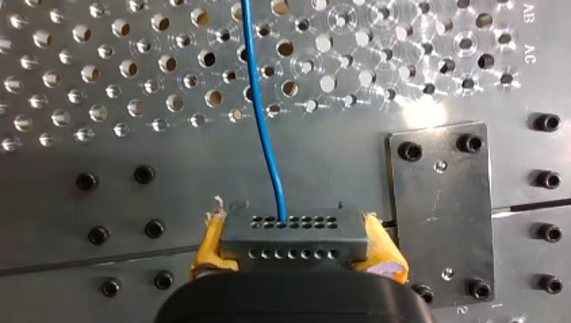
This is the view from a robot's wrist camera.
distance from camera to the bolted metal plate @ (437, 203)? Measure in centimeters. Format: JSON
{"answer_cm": 21.6}

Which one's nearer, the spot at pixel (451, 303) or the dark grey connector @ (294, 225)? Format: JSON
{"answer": "dark grey connector @ (294, 225)"}

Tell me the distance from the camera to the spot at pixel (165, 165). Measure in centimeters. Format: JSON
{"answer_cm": 21.7}

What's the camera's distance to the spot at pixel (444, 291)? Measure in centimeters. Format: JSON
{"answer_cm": 22.4}

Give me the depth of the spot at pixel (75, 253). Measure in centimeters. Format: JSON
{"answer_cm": 22.4}

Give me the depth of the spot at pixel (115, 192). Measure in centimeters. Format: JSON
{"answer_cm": 21.9}

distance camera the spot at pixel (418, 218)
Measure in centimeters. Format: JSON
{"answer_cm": 21.8}

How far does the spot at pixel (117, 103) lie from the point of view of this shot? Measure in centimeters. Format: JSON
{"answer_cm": 21.3}

